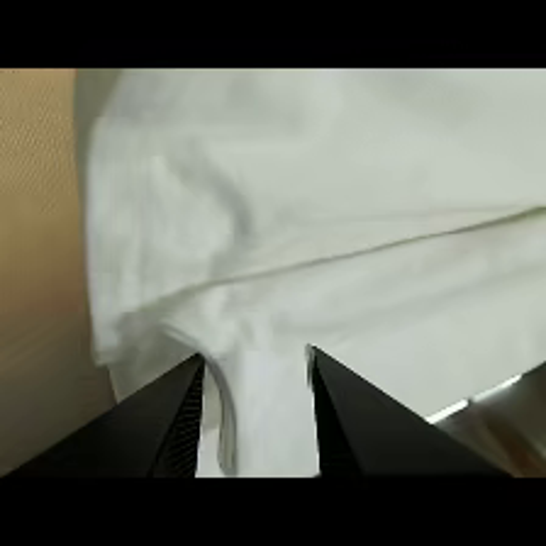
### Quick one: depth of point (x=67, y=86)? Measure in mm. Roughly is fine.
approx. 172 millimeters

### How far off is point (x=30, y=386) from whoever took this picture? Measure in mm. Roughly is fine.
approx. 191 millimeters

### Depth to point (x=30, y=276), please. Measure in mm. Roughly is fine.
approx. 182 millimeters

